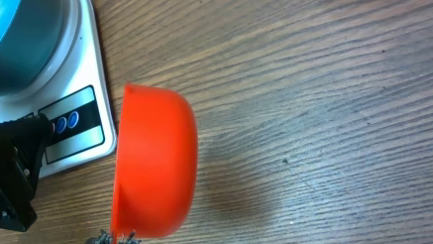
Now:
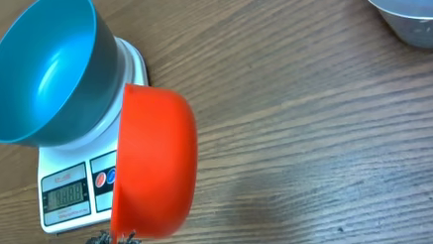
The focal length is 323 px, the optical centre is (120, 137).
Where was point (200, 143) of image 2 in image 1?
[151, 85]
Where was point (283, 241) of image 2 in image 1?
[232, 177]
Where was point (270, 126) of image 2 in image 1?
[220, 63]
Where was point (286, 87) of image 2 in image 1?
[237, 21]
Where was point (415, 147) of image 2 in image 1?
[357, 74]
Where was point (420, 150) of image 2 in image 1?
[362, 77]
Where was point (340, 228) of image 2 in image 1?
[285, 160]
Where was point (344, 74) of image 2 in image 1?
[293, 4]
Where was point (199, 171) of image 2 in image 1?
hidden
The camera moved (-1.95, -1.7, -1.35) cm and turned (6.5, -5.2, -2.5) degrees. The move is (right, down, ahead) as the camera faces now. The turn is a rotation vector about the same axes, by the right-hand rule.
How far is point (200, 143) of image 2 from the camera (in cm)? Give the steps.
Match in image 1: (151, 85)
Lens distortion: small
Corrected for the turn = (151, 85) rotated by (-6.5, 5.2, 2.5) degrees = (182, 124)
Shift in y = 124 - 143 = -19 px
Pixels from centre = 124 - 137 = -13 px
Depth = (focal length * move down - pixels from centre * move ahead) / shift = (323 * (-1.7) - (-13) * (-1.35)) / (-19) = (-549.1 - 17.55) / (-19) = -566.65 / (-19) = 29.8 cm
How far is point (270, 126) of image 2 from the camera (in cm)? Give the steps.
Match in image 1: (220, 63)
Lens distortion: small
Corrected for the turn = (220, 63) rotated by (-6.5, 5.2, 2.5) degrees = (253, 104)
Shift in y = 104 - 126 = -22 px
Pixels from centre = 104 - 137 = -33 px
Depth = (focal length * move down - pixels from centre * move ahead) / shift = (323 * (-1.7) - (-33) * (-1.35)) / (-22) = (-549.1 - 44.55) / (-22) = -593.65 / (-22) = 27.0 cm
